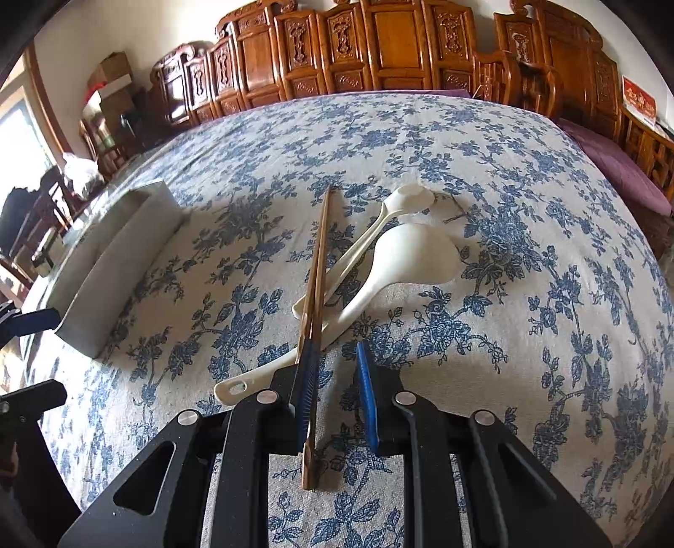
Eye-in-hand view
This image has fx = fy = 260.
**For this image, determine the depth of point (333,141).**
about 12.1 in

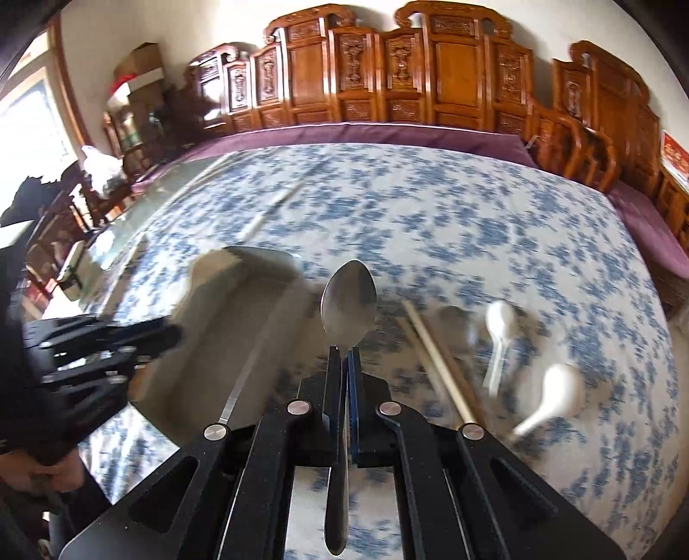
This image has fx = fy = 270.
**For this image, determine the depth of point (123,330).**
about 5.4 in

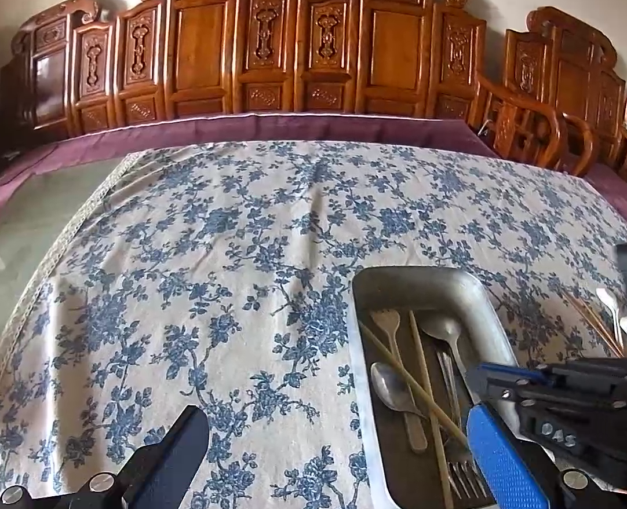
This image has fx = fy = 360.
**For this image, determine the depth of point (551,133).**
about 29.6 in

